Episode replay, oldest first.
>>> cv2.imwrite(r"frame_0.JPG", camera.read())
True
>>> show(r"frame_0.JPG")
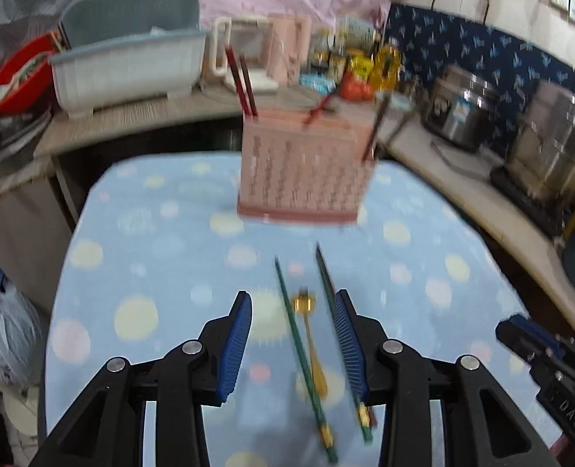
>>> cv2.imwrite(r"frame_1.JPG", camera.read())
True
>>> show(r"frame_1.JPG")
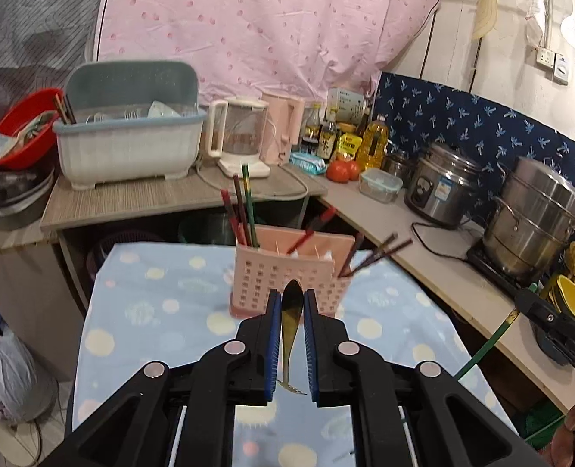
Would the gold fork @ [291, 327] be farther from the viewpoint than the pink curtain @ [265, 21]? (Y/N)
N.

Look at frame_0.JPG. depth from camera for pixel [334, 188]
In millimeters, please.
~352 mm.

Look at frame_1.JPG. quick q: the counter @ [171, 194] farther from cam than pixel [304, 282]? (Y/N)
Y.

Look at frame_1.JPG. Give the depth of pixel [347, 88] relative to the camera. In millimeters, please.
~1151 mm.

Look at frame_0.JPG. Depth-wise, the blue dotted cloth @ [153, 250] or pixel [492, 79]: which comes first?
The blue dotted cloth @ [153, 250].

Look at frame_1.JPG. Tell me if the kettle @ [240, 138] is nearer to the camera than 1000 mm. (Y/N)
Y.

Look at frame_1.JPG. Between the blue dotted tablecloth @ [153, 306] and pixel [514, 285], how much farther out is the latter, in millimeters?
~136 mm.

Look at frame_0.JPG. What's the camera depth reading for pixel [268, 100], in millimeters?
~613 mm.

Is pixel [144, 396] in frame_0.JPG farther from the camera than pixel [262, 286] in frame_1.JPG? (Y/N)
N.

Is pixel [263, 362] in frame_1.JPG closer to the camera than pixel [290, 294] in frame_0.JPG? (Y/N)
Y.

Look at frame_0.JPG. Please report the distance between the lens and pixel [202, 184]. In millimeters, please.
~417 mm.

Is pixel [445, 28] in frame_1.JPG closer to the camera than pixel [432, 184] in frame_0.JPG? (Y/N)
N.

